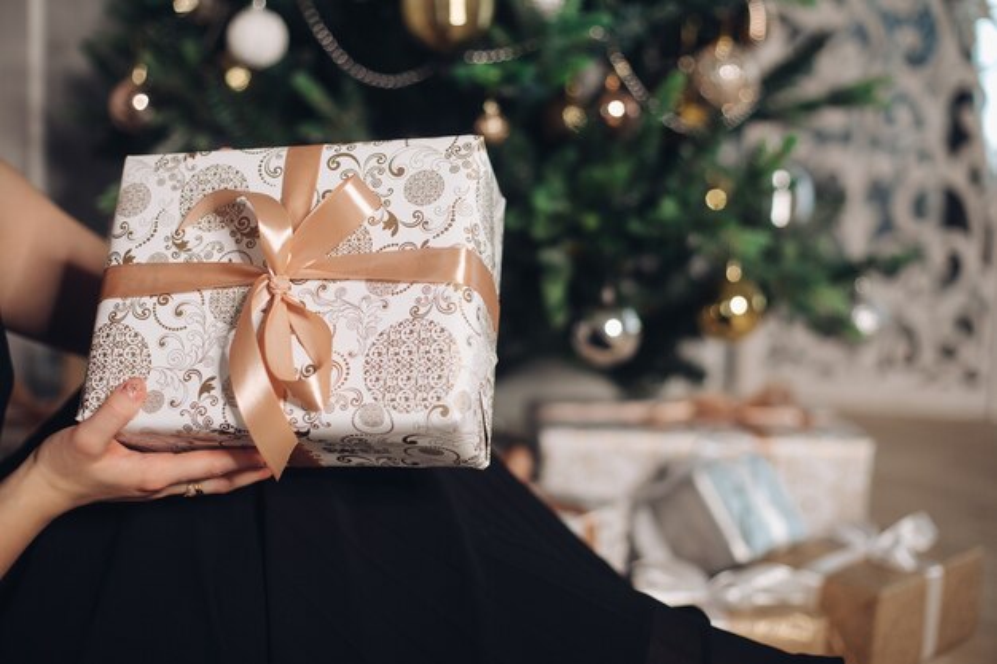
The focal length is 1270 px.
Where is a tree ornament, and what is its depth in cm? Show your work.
Position in the image: (727, 80)
Opposite edges: (712, 43), (744, 117)
Span in the image = √((744 − 712)² + (117 − 43)²) = 81 px
Physical span ≈ 8.7 cm
Depth = focal length × physical span ÷ span in the image = 1270 × 8.7 ÷ 81 = 136.4 cm
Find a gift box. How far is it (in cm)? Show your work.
Position in the image: (306, 303)
Opposite edges: (99, 306), (497, 300)
Span in the image = √((497 − 99)² + (306 − 300)²) = 398 px
Physical span ≈ 24.7 cm
Depth = focal length × physical span ÷ span in the image = 1270 × 24.7 ÷ 398 = 78.8 cm
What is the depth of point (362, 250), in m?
0.79
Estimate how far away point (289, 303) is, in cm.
78.2
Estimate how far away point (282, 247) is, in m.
0.78
